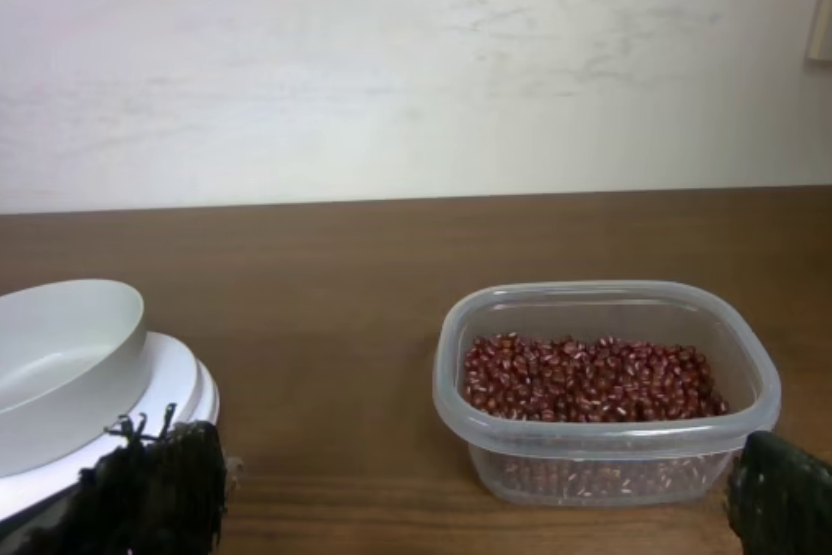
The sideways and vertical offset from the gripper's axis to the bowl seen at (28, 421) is 20.6 centimetres to the left and 9.4 centimetres down.
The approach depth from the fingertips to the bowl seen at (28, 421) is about 11.1 centimetres.
